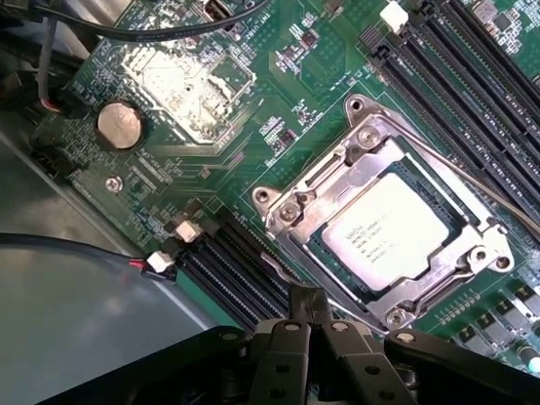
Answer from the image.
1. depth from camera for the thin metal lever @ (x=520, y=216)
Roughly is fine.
16 centimetres
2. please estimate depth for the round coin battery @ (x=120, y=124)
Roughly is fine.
17 centimetres
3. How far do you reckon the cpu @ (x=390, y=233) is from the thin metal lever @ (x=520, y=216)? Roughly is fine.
5 centimetres
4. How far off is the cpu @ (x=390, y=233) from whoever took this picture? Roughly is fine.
16 centimetres
